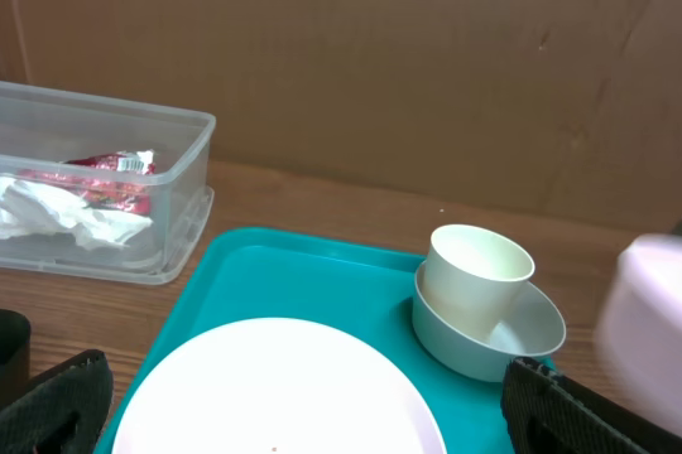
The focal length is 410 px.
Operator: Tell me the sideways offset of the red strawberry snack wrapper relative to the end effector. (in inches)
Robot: 6.2 inches left
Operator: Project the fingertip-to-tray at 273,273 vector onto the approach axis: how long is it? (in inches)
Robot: 10.4 inches
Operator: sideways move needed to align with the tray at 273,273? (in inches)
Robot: 1.4 inches left
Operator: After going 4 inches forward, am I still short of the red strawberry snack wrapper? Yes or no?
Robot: Yes
